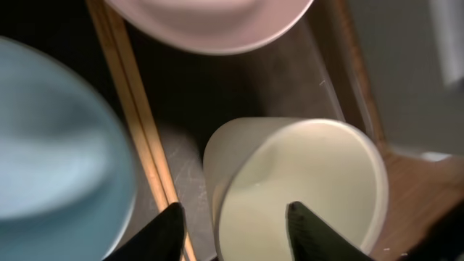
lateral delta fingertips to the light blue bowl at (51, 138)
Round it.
4 inches left
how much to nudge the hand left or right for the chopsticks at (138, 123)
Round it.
2 inches left
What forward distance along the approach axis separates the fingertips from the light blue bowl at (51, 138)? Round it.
around 2 inches
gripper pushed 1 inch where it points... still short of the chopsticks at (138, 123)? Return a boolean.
true
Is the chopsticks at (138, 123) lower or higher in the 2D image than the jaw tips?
higher
